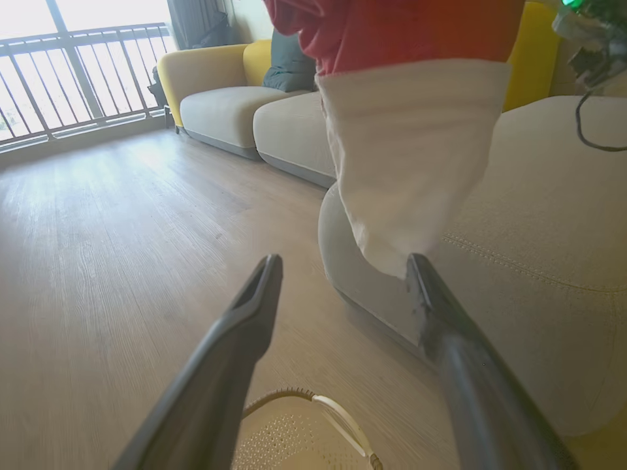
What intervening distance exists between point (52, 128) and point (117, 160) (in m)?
1.065

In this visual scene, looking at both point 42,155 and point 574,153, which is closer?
point 574,153

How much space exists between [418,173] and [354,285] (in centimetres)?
53.6

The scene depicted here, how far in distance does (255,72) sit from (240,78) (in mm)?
189

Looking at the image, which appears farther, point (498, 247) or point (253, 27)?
point (253, 27)

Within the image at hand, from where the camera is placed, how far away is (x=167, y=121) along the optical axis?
3.201 metres

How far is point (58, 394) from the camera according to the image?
754mm

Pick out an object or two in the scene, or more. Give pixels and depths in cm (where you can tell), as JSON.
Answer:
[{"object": "hanging garment", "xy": [408, 144], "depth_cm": 13.2}, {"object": "seat", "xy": [558, 216], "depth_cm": 38.5}, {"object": "balcony railing", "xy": [35, 84], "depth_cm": 272.7}, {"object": "yellow-backed sofa", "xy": [218, 84]}]

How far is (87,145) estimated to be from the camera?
299.9 cm

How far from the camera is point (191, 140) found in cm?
261.6

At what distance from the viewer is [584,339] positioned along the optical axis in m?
0.317

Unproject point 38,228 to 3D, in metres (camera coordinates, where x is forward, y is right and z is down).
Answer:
(1.573, -1.256, -0.029)

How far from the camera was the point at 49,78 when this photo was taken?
2764 millimetres

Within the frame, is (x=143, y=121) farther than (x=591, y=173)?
Yes

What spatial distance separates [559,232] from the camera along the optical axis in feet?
1.197

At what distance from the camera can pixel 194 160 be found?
2132 millimetres

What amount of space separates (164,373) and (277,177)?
112.4 centimetres

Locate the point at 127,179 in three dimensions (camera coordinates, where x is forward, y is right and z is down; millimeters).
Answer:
(1988, -1087, -325)
